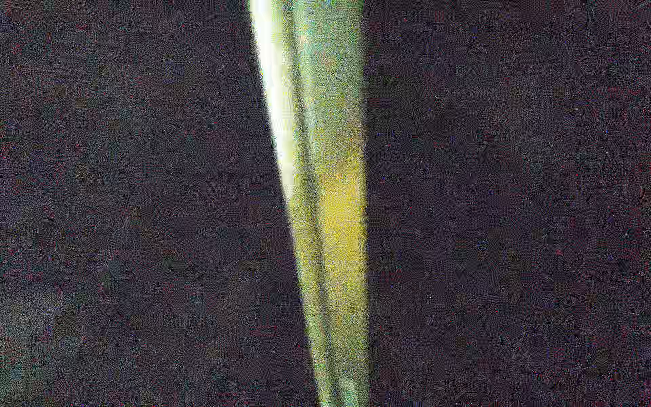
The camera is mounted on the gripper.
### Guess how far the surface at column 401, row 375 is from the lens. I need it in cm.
1.8

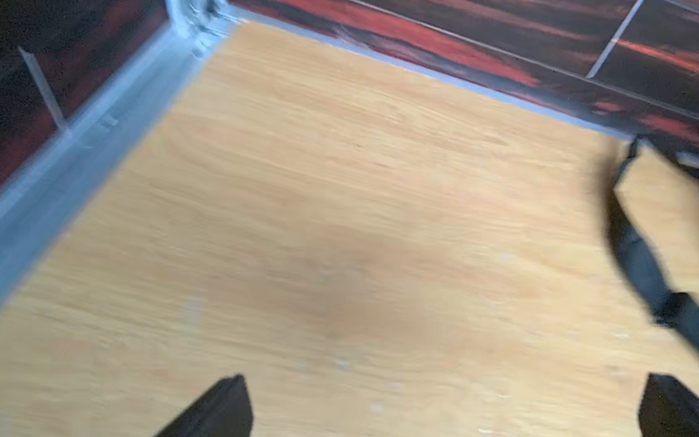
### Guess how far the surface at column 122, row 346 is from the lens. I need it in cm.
29.3

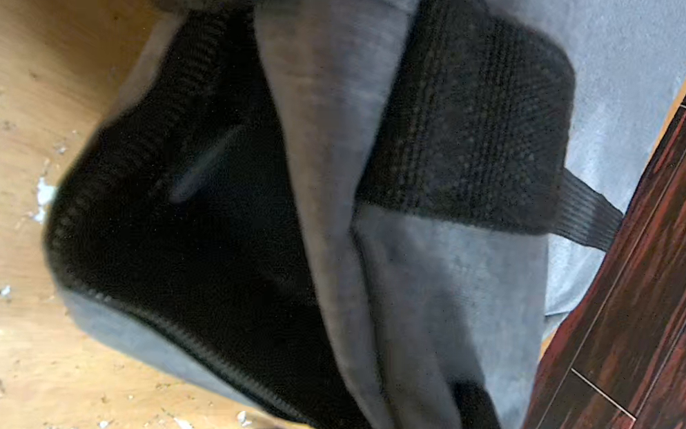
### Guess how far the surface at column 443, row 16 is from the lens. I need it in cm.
7.5

